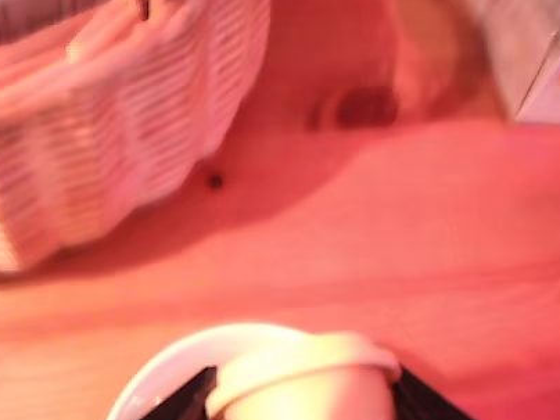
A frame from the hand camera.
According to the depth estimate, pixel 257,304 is 0.268 meters from the camera.
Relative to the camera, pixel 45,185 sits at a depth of 0.202 meters.
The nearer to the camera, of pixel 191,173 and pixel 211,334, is pixel 211,334.
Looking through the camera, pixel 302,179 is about 0.304 meters away.
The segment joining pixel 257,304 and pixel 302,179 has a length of 0.070 meters.
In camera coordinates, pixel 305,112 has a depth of 0.326 meters.
